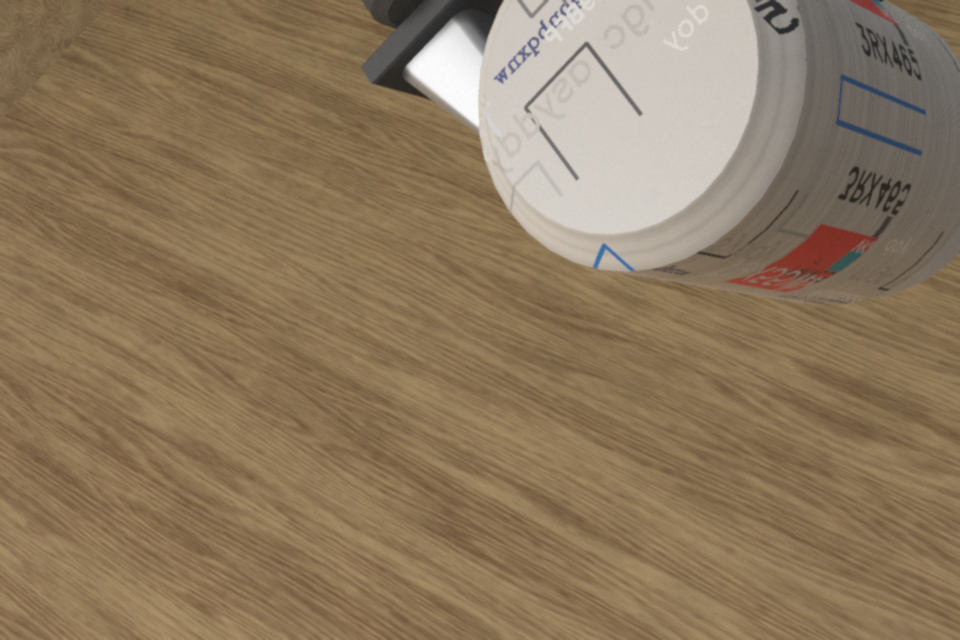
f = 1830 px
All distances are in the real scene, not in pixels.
Question: If I drew a straight line from point (497, 181) to point (245, 33), how long would it be?
Answer: Just about 1.612 m.

Question: Would you say the jar near (729, 141) sits under 0.54 m away from the camera? Write 1 for yes and 0 for no.
Answer: 1

Question: what depth is point (958, 94) at
Answer: 0.369 m or so.

Question: Could you estimate how far point (914, 187) is from the camera?
Answer: Maybe 0.353 m.

Question: How much greater is the camera distance to point (245, 33) than to point (497, 181)?
Answer: Close to 1.569 m.

